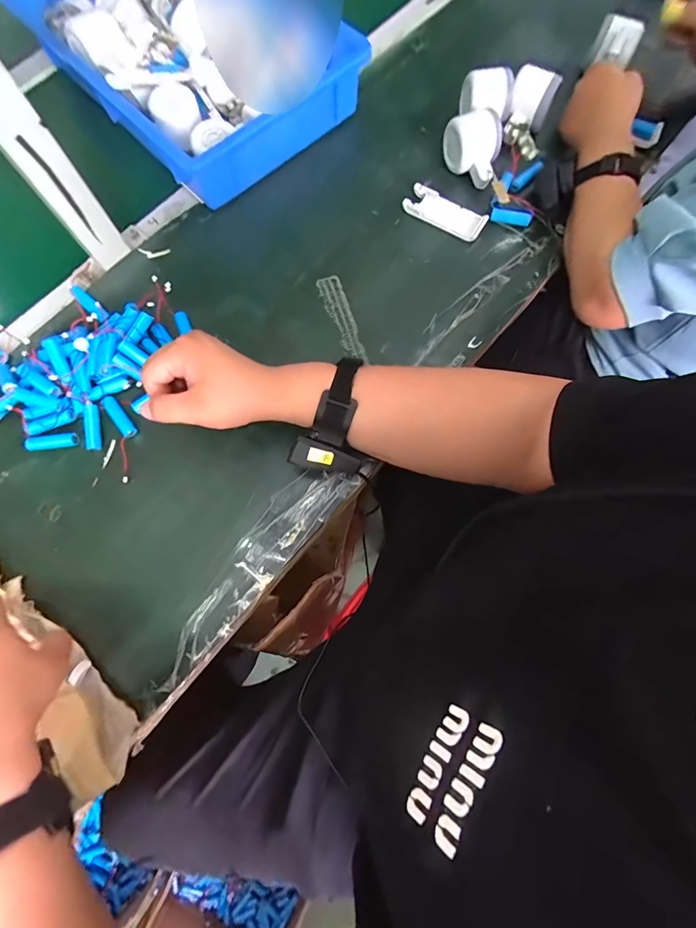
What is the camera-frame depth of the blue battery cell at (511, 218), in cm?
50.3
